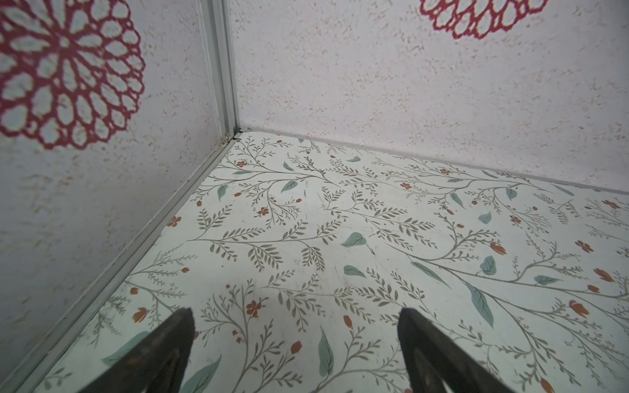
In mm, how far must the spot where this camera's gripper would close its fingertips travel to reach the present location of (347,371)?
115

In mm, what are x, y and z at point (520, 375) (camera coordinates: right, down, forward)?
(178, 134, 174)

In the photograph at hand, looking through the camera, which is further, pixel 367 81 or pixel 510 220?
pixel 367 81

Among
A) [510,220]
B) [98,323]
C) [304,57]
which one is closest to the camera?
[98,323]

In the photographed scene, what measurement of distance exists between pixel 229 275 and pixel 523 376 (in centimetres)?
25.7

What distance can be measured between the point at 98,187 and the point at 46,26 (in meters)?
0.137

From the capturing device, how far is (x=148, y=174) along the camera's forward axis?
0.307m

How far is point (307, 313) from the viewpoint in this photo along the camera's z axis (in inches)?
7.79

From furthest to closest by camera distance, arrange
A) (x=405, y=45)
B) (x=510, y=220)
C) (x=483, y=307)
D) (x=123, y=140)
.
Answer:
1. (x=405, y=45)
2. (x=510, y=220)
3. (x=123, y=140)
4. (x=483, y=307)

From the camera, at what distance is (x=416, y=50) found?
13.62 inches

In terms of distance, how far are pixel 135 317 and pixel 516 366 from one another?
31.7 centimetres

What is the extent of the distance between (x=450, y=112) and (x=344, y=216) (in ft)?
0.940

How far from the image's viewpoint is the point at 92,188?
9.29 inches

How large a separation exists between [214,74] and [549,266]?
0.542m

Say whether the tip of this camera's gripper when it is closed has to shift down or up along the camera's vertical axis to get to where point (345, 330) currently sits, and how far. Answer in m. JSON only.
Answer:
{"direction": "down", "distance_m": 0.059}

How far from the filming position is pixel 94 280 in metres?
0.251

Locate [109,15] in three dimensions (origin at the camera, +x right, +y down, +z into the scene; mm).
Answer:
(-190, -172, 225)

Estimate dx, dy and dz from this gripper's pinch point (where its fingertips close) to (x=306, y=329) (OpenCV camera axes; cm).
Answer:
(1.0, 5.8, 9.4)

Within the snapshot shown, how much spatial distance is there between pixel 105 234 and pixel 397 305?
1.069 ft

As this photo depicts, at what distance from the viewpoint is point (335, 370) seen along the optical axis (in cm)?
16.9

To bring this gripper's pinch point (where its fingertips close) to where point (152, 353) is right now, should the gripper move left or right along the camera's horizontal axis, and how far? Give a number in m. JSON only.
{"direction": "left", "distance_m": 0.044}

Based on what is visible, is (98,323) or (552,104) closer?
(98,323)

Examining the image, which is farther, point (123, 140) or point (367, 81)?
point (367, 81)

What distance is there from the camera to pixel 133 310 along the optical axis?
19.1cm

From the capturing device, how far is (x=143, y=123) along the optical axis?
28.7 cm

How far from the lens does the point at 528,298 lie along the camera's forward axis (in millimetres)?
220

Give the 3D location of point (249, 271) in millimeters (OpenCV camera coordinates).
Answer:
(-46, 74, 223)
